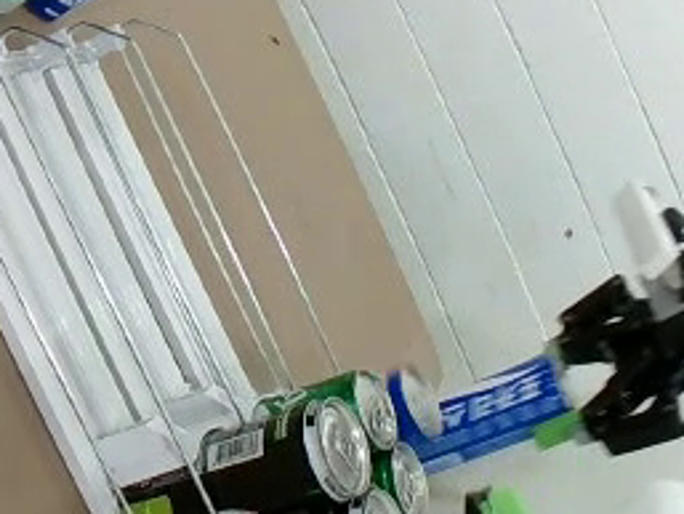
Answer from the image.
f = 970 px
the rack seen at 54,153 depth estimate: 59.3 cm
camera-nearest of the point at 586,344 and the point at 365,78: the point at 586,344
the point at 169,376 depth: 62.2 cm
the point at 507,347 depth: 218.2 cm
